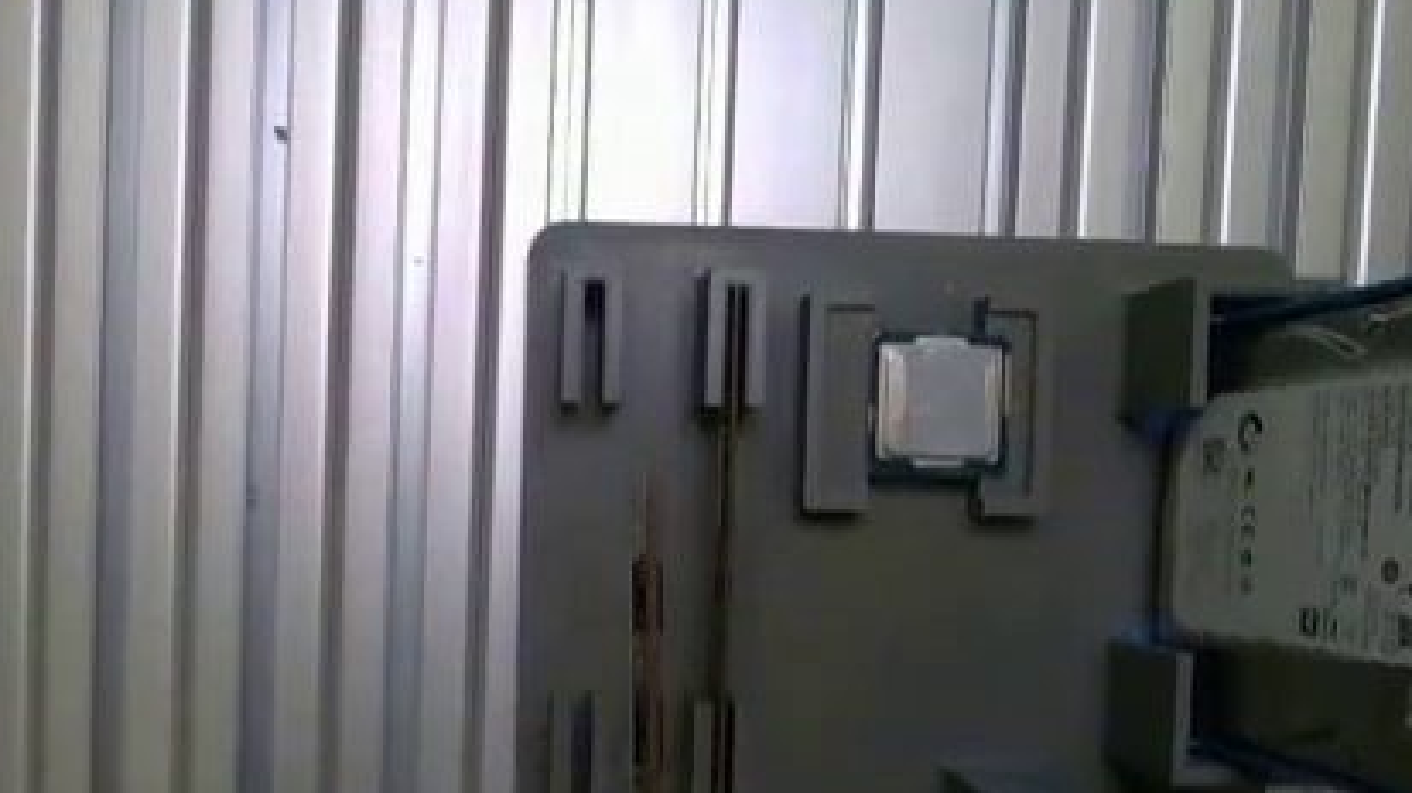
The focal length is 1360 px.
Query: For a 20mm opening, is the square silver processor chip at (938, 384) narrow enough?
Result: No
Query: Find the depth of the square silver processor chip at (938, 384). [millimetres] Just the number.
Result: 347
